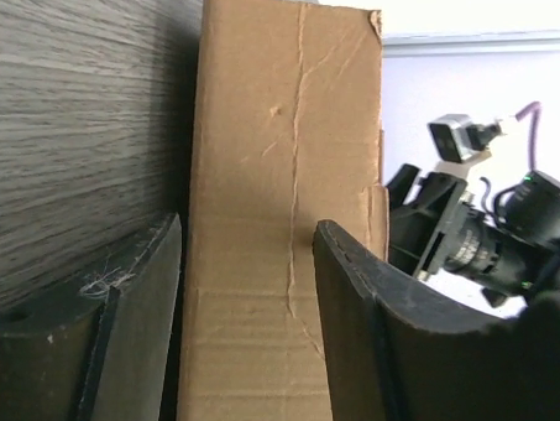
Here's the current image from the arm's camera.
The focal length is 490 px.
To grasp the cardboard at column 288, row 88, the jaws have to slide right.
